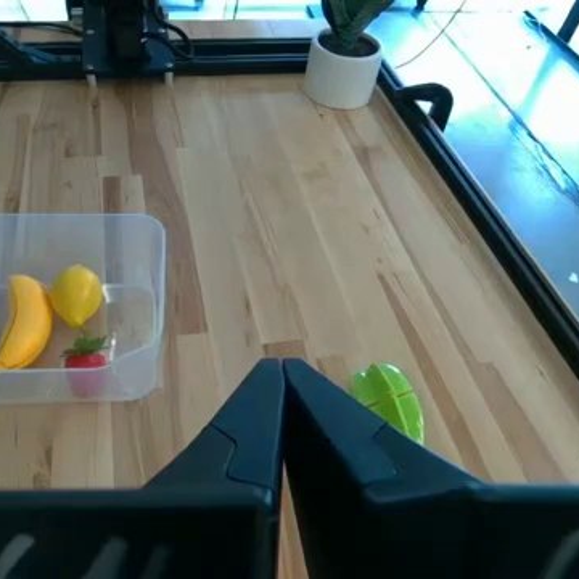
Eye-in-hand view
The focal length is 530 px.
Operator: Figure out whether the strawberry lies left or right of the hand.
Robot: Looks like left.
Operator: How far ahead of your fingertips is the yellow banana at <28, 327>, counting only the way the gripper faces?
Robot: Roughly 0.289 metres ahead of the tips.
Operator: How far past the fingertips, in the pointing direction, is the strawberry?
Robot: 0.284 metres ahead.
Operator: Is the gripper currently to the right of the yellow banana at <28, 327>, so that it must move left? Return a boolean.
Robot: True
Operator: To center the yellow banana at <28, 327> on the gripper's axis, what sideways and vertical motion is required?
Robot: Shift 0.177 metres left and 0.119 metres down.
